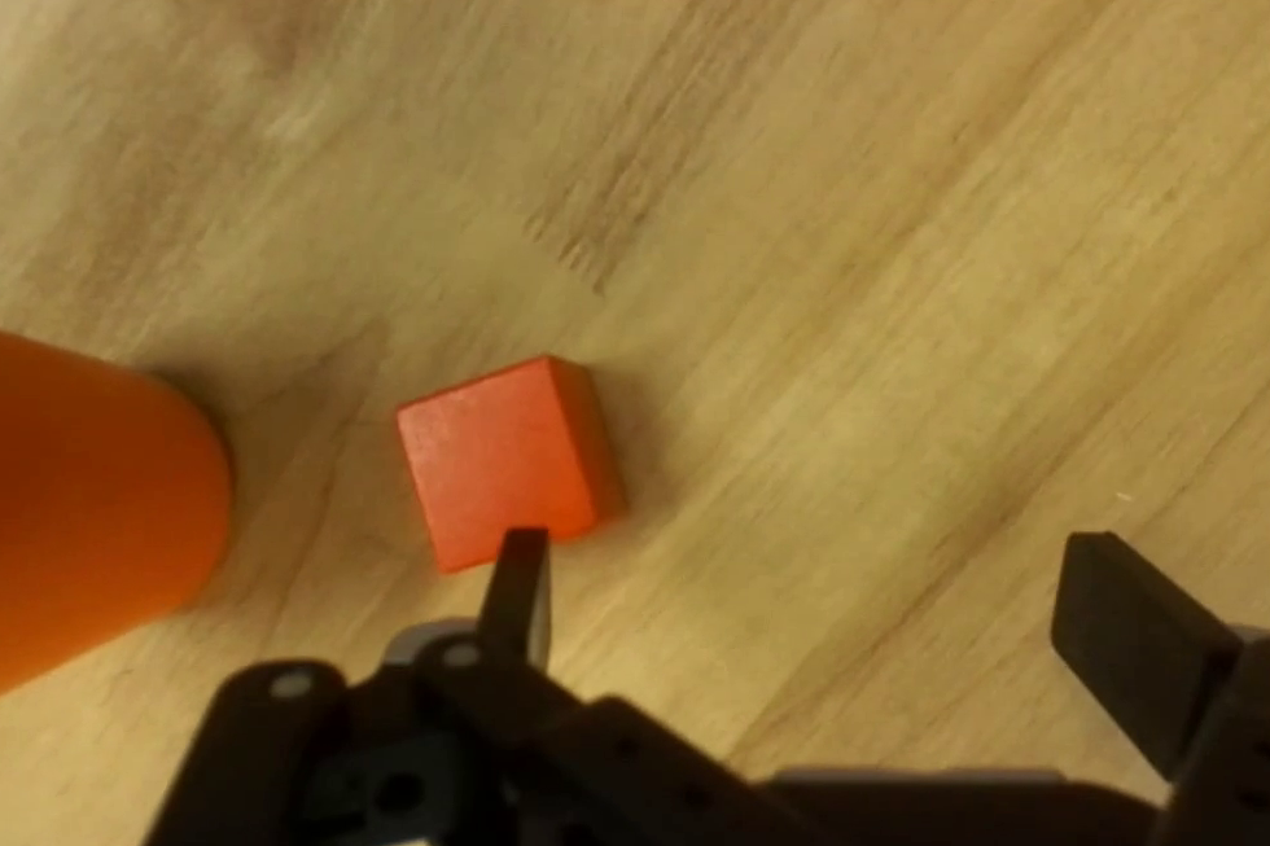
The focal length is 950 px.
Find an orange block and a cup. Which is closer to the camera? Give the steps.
Orange block: pixel (502, 437), depth ≈ 16.8 cm
Cup: pixel (13, 469), depth ≈ 14.0 cm
Comparison: 14.0 < 16.8
Closer: cup
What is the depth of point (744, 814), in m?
0.08
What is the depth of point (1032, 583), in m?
0.18
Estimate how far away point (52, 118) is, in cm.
21.9
